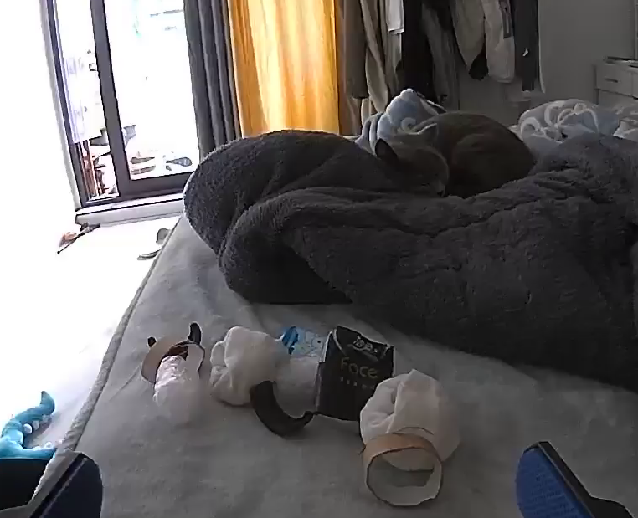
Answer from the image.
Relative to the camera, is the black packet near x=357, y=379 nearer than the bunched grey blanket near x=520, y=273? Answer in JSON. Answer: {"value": true}
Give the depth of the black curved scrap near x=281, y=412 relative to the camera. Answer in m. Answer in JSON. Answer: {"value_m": 0.376}
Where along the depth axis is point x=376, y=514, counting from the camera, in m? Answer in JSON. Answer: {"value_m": 0.285}
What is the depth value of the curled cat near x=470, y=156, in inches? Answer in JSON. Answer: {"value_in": 28.1}
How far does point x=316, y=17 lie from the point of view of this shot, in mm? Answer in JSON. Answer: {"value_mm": 1985}
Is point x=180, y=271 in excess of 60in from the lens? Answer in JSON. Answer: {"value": false}
